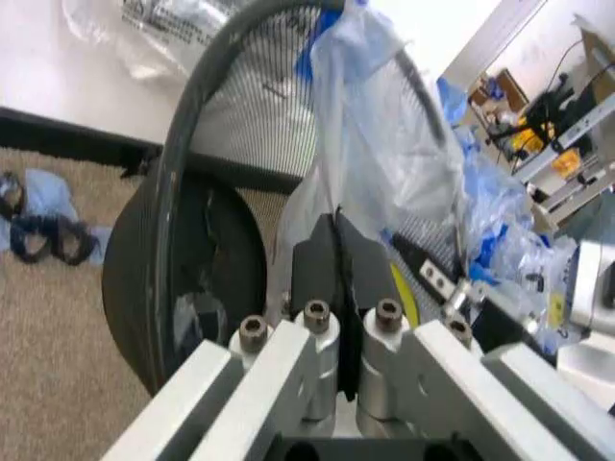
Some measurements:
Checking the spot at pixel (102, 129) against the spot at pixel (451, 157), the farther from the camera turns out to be the spot at pixel (102, 129).
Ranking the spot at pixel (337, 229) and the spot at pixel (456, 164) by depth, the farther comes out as the spot at pixel (456, 164).
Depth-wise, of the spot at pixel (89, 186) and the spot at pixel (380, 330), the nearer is the spot at pixel (380, 330).
